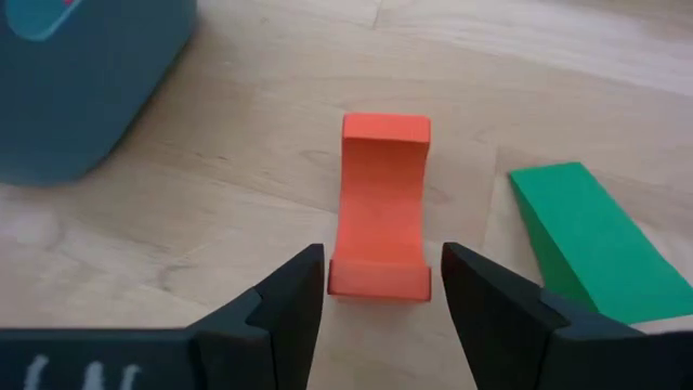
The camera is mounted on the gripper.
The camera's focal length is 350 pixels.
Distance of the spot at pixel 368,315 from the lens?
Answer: Approximately 12.2 cm.
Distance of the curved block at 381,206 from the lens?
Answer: Approximately 12.3 cm.
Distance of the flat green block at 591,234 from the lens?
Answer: Approximately 11.4 cm.
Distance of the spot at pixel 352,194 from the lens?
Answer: Approximately 12.4 cm.
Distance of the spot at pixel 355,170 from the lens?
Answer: Approximately 12.4 cm.
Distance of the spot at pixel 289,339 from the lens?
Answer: Approximately 6.7 cm.
